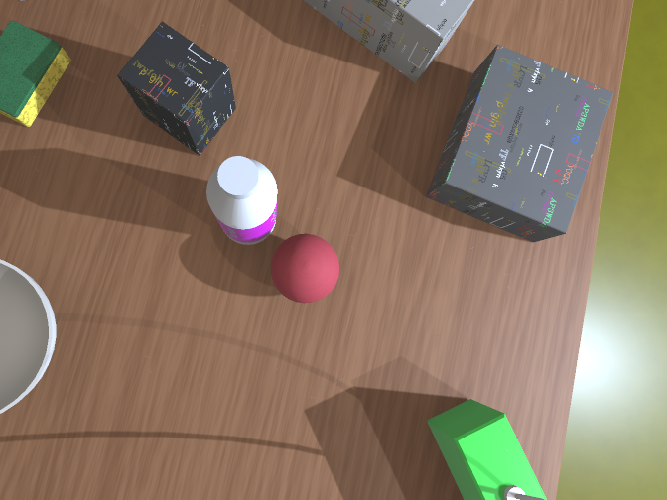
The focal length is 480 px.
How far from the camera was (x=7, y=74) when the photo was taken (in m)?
0.453

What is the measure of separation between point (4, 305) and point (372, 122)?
0.422 m

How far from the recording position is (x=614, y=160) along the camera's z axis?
131.6 cm

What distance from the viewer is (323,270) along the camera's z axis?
435 mm

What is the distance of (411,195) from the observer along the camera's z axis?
1.713 feet

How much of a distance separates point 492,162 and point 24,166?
472 mm

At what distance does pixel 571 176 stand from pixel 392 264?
18.9cm

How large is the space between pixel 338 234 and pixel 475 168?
0.148 meters

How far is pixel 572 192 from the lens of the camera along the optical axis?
1.577ft

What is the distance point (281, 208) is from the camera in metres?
0.502

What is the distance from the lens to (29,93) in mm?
454

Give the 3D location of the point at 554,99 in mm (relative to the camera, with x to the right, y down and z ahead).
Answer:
(216, -148, 492)

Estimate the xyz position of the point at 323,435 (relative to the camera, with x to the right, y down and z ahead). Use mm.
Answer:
(-11, 184, 477)

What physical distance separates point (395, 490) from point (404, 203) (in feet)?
0.950

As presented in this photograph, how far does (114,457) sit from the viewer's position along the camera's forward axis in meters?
0.449

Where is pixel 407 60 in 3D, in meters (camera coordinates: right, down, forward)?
(0.077, -0.200, 0.513)

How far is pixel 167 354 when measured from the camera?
1.534ft
